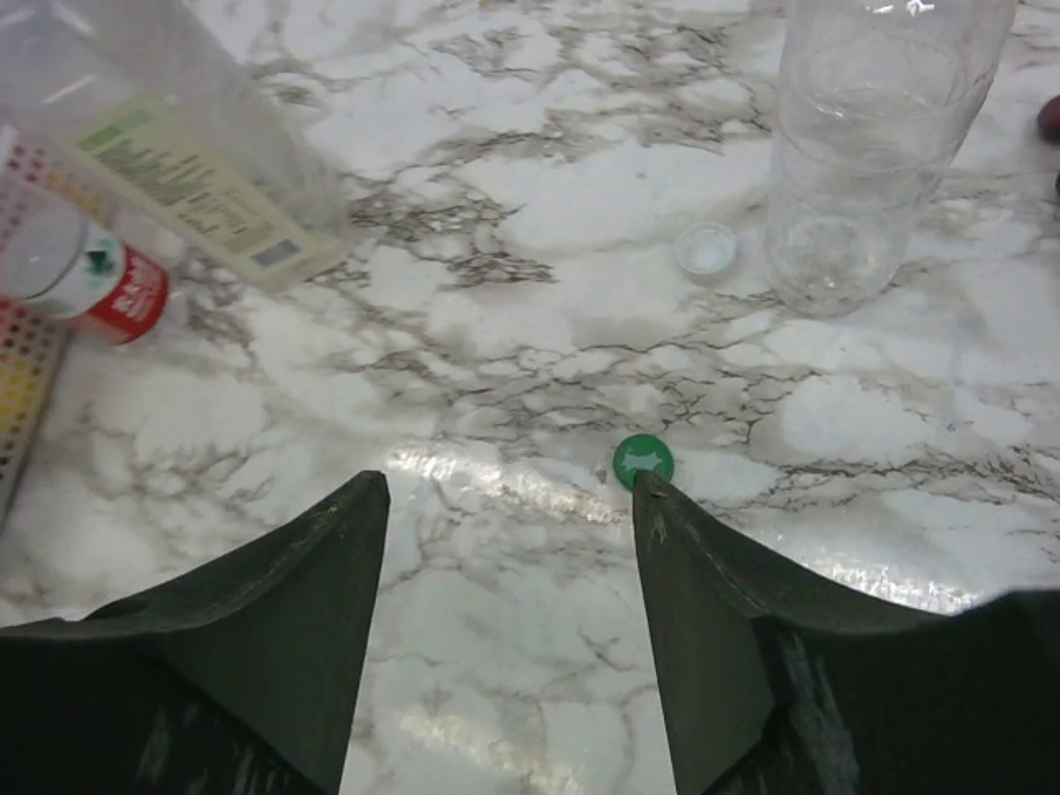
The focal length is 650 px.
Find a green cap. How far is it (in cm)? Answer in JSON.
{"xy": [641, 454], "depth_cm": 32.1}
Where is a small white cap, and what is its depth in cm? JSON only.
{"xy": [704, 249], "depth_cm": 35.4}
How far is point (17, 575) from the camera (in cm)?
42.1
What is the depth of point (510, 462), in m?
0.35
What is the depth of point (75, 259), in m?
0.36
